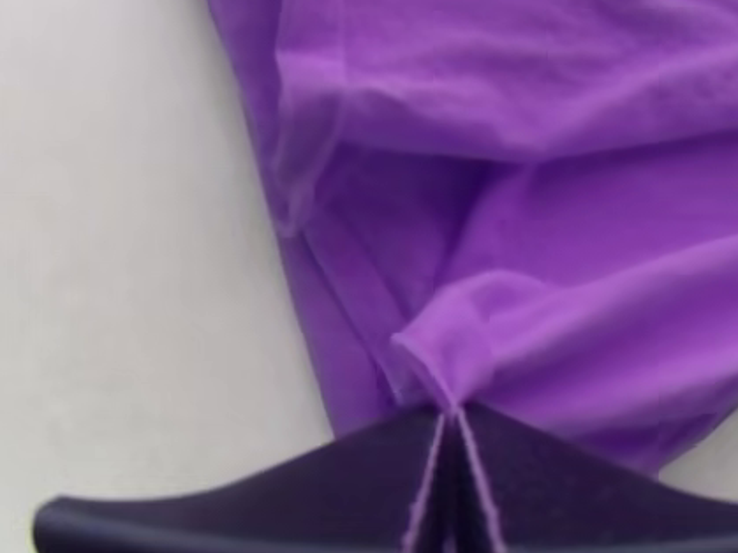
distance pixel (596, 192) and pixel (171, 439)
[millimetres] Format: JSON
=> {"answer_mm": 173}
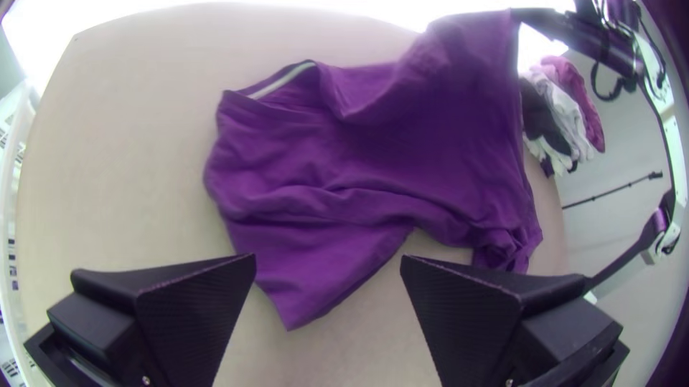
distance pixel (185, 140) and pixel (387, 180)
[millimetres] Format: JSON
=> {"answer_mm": 223}
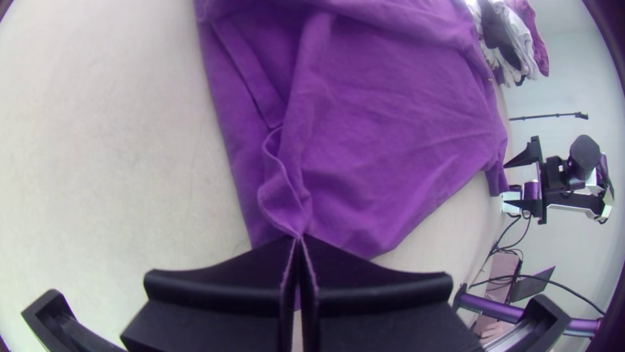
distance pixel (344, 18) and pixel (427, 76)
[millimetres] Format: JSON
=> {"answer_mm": 113}
